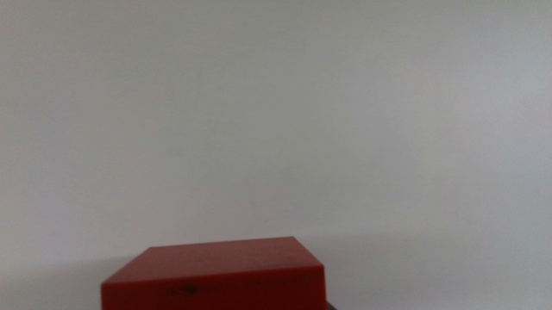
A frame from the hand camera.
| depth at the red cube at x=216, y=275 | 10.4 cm. |
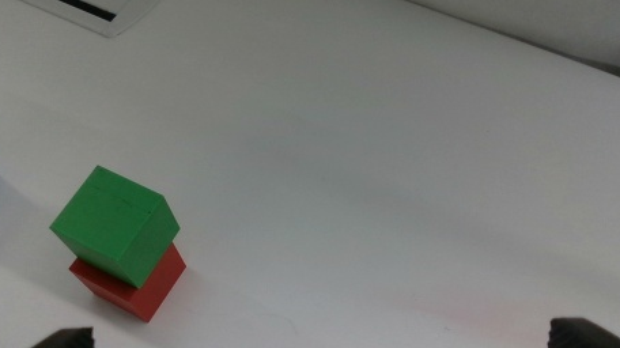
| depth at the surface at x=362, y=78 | 56.2 cm. |
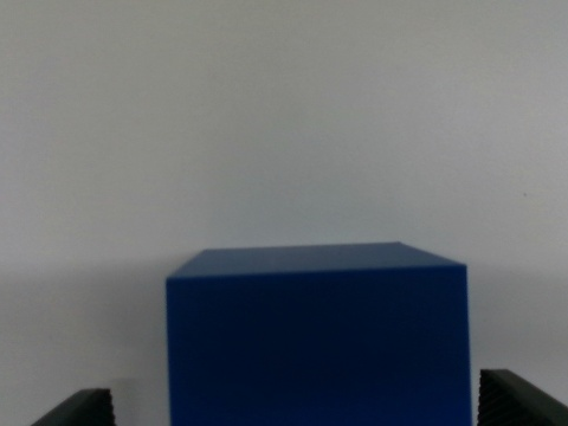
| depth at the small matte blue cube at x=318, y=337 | 10.3 cm. |
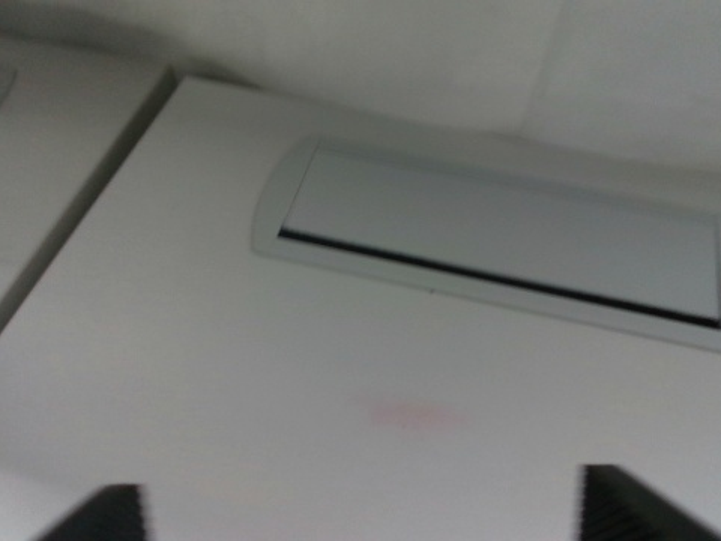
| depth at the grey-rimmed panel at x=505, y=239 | 46.3 cm. |
